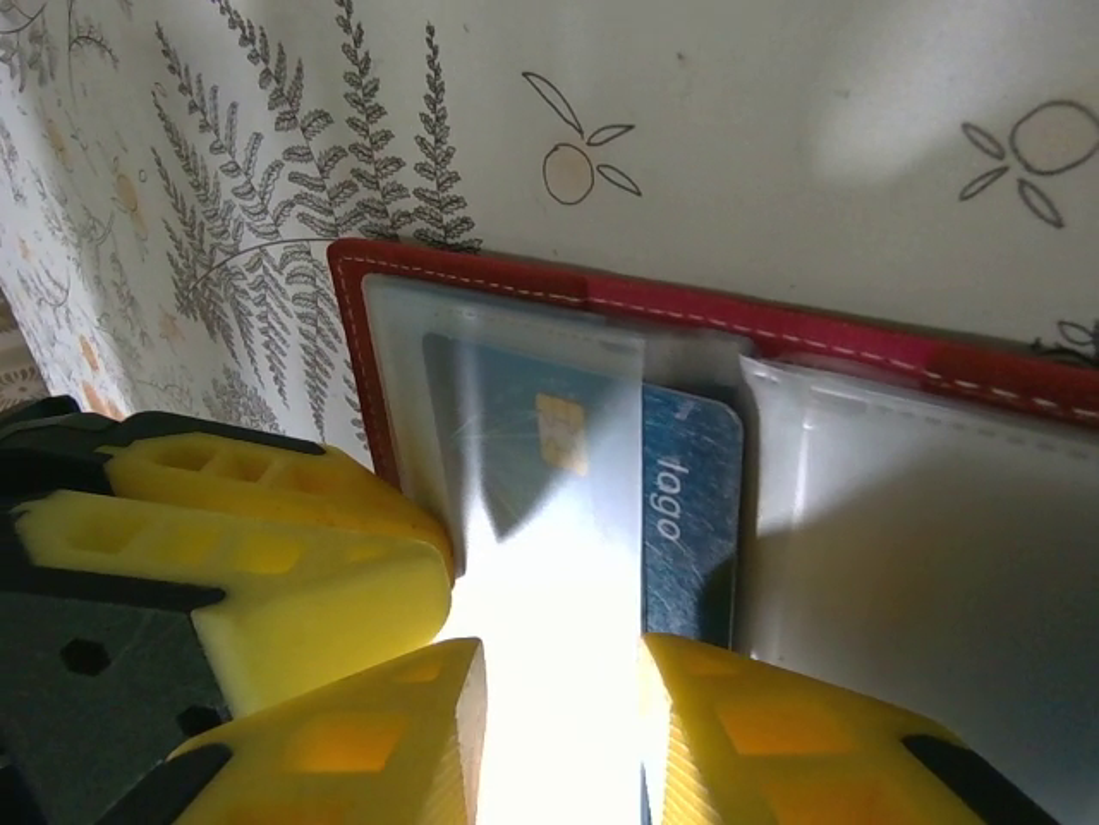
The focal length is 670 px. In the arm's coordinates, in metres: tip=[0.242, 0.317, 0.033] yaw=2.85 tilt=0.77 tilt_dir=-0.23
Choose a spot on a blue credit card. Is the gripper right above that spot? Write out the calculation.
Blue credit card: at (689, 516)
Going straight down, the gripper lands at: (640, 601)
Error right in the picture: about 0.008 m
Error up in the picture: about 0.020 m
Picture right, in the arm's axes = (cos(yaw), sin(yaw)) = (cos(2.85), sin(2.85)) = (-0.958, 0.287)
Picture up, in the arm's axes = (-sin(yaw), cos(yaw)) = (-0.287, -0.958)
Move = error right * picture right + error up * picture up = 0.008 * (-0.958, 0.287) + 0.020 * (-0.287, -0.958) = (-0.013, -0.017) m
Goal = tip + move = (0.242, 0.317) + (-0.013, -0.017) = (0.229, 0.300) m
Distance to move = sqrt((-0.013)^2 + (-0.017)^2) = 0.021 m
Lined up (within 0.02 m)? 0.021 >= 0.02, so no
